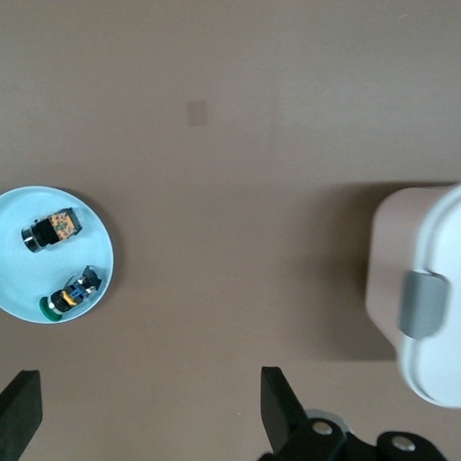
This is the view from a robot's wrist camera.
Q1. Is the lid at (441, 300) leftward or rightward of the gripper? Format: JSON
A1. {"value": "right"}

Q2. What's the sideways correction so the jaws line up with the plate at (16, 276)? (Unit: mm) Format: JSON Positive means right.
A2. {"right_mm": -207}

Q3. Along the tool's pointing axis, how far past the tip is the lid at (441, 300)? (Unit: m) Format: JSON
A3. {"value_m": 0.184}

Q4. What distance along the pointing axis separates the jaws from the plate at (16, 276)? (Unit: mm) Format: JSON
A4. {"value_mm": 337}

